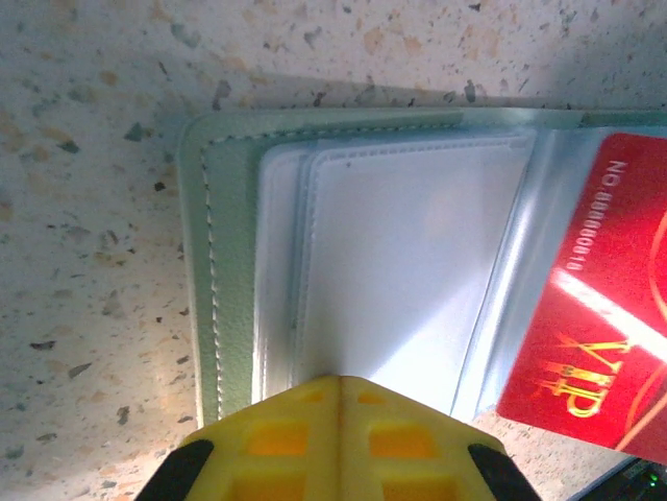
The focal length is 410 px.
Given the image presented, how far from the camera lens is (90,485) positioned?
81 millimetres

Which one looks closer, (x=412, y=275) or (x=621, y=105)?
(x=412, y=275)

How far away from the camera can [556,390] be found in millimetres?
109

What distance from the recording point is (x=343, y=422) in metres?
0.069

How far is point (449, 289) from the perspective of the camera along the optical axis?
102 mm

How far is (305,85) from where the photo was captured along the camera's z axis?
6.9cm

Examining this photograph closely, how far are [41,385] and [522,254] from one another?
0.109 m

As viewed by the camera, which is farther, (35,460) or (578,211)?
(578,211)

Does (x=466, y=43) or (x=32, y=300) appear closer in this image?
(x=32, y=300)

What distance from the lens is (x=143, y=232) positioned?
6.6cm

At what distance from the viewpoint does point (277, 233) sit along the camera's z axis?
7.2 centimetres

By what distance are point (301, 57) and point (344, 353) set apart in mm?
60

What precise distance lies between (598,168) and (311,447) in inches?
3.27

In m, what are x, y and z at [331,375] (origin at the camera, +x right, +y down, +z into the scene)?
(0.000, 0.028, 0.091)

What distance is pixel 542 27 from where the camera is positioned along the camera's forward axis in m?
0.091

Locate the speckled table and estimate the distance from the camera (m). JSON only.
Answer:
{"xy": [95, 209], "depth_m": 0.061}

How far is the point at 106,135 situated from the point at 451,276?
0.256 ft

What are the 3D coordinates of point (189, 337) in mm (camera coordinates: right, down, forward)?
(-28, 17, 78)
